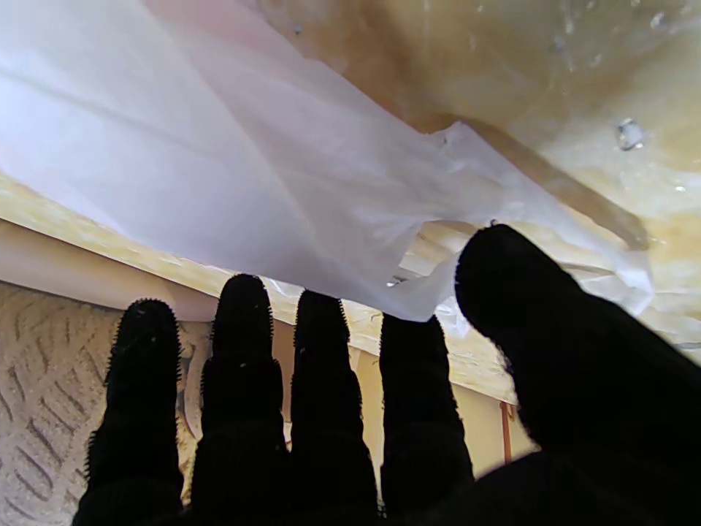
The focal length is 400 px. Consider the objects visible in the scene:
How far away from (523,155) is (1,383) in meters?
0.35

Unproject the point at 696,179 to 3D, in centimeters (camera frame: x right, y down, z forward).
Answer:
(9.3, -2.2, 10.7)

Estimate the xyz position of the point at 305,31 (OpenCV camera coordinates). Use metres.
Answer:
(-0.010, -0.052, 0.088)

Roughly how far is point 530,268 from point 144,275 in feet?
1.13

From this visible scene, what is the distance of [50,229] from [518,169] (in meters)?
0.33

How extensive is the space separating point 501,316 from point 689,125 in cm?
7.0

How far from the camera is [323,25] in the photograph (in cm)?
9.0

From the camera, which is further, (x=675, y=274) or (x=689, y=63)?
(x=675, y=274)

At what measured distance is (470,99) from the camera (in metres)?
0.10

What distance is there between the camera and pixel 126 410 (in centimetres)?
9.4

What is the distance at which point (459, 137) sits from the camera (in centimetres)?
10.5

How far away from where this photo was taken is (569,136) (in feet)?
0.34

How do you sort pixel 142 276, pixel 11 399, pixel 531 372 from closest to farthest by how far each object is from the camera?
pixel 531 372 < pixel 11 399 < pixel 142 276

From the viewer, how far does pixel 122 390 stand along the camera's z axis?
3.78 inches

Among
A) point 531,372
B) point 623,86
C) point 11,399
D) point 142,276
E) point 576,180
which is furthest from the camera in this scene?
point 142,276

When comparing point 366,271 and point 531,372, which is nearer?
point 531,372

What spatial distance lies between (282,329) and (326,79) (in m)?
0.32

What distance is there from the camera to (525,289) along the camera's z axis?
2.71 inches

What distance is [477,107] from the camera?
10.1 centimetres

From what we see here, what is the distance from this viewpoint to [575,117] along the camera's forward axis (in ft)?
0.32

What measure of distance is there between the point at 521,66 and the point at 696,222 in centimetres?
8.3

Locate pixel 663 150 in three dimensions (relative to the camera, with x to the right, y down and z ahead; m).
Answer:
(0.079, -0.028, 0.101)
